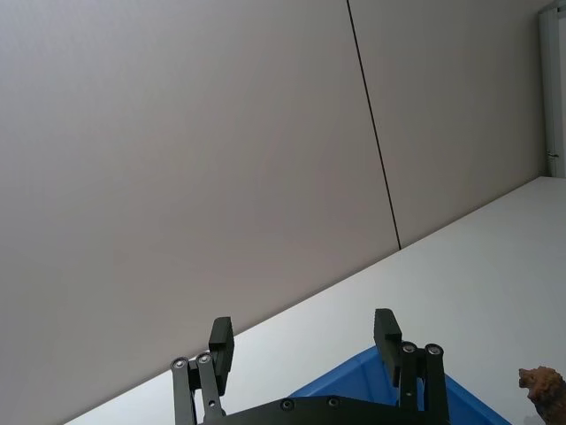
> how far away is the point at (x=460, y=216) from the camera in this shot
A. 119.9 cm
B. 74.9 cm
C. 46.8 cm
B.
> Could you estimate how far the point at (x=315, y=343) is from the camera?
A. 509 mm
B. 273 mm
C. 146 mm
A.
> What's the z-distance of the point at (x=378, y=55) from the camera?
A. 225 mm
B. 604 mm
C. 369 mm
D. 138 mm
B.
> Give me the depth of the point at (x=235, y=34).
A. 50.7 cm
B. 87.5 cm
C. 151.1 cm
A.
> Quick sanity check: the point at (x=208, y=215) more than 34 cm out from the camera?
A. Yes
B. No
A.
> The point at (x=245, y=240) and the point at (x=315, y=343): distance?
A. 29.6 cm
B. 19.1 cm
B.
